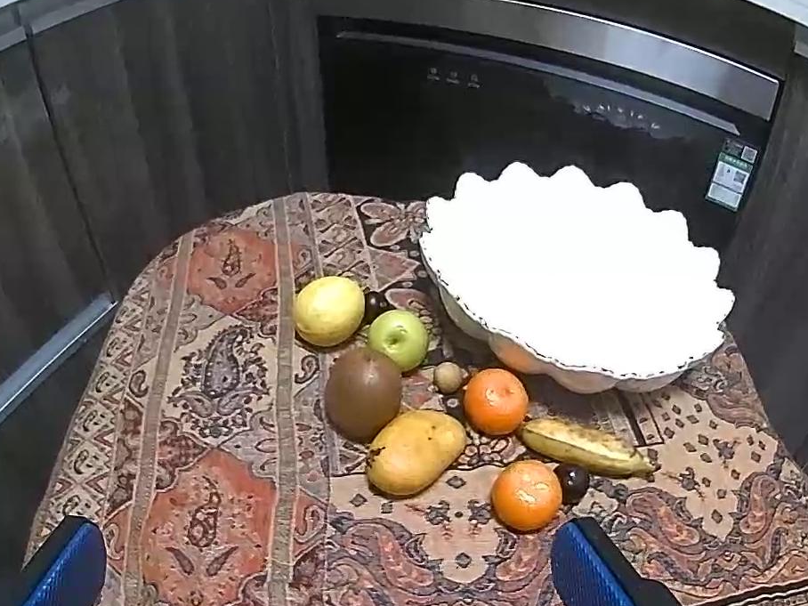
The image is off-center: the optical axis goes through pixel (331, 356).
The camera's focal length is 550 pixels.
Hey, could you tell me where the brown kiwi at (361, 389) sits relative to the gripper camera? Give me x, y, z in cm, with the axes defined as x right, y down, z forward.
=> [2.2, 1.6, 35.7]
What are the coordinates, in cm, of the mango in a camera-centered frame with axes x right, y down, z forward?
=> [5.7, 5.2, 34.5]
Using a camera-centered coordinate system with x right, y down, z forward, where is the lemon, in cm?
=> [0.0, -4.6, 42.3]
